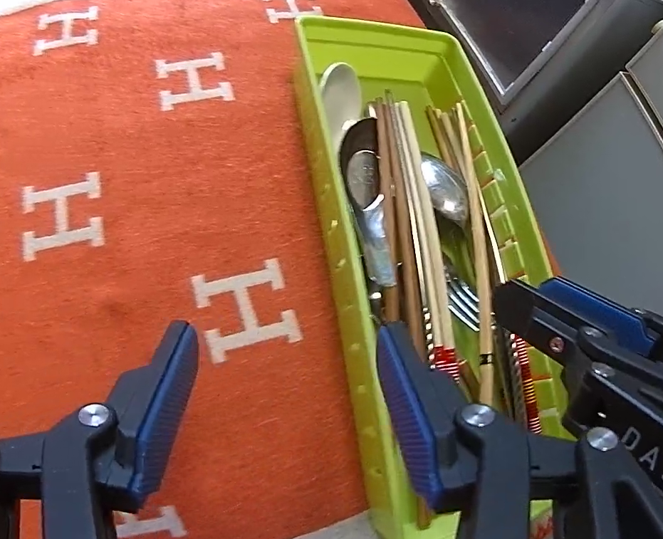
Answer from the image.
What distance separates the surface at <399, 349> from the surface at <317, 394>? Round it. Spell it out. twelve centimetres
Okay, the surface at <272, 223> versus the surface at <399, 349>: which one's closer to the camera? the surface at <399, 349>
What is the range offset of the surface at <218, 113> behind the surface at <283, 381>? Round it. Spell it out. four centimetres
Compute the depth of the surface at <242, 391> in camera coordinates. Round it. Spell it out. twenty centimetres
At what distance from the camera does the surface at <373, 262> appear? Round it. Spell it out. twenty-three centimetres
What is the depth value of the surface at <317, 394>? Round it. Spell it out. twenty-one centimetres
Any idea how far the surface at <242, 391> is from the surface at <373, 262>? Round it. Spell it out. nine centimetres
